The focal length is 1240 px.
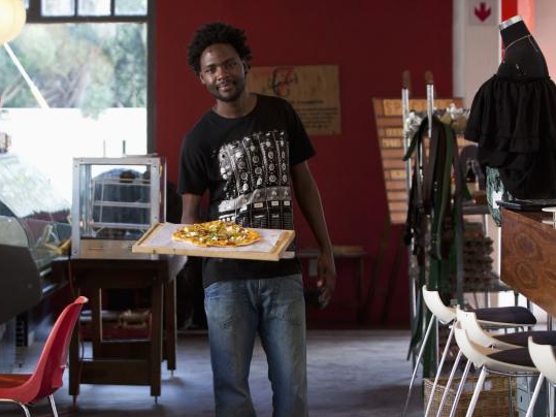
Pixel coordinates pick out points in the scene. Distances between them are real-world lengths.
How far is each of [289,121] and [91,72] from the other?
6.05 metres

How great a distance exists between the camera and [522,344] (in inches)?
166

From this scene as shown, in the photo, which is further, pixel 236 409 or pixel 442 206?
pixel 442 206

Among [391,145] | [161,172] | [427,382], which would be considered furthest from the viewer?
[391,145]

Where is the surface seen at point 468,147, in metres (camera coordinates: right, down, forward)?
(1.41, -0.45, 9.23)

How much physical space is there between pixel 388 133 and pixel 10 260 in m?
3.65

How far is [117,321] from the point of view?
27.7ft

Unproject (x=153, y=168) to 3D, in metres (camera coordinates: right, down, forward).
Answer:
(-0.75, -0.24, 7.47)

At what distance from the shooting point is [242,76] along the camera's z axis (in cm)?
495

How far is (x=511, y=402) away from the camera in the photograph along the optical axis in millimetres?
5007

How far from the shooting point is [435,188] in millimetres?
7102

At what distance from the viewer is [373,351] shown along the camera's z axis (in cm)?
923

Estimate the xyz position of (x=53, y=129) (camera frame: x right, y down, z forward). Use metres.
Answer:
(-1.97, -0.69, 10.82)

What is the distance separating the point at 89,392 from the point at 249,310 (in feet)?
10.3

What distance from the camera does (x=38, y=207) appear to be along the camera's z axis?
26.3 ft

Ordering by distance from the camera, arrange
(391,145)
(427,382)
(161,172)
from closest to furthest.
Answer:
(427,382) < (161,172) < (391,145)

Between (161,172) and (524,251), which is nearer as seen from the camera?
(524,251)

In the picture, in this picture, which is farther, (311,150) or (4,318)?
(4,318)

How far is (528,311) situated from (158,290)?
2949 millimetres

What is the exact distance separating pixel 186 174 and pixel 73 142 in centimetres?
602

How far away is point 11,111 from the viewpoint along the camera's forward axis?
35.4 feet

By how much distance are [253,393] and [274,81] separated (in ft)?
12.6

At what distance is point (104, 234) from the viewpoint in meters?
7.41
